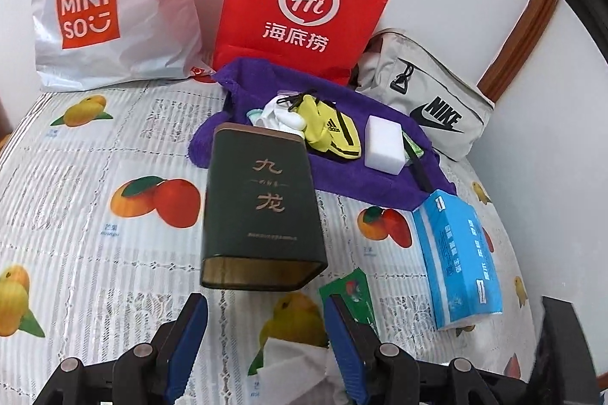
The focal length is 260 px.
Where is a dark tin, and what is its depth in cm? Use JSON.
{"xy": [262, 209], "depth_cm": 16.6}
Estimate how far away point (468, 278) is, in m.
0.207
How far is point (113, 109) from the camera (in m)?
0.259
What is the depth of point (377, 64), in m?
0.374
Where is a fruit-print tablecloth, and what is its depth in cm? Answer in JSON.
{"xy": [57, 214], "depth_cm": 18.3}
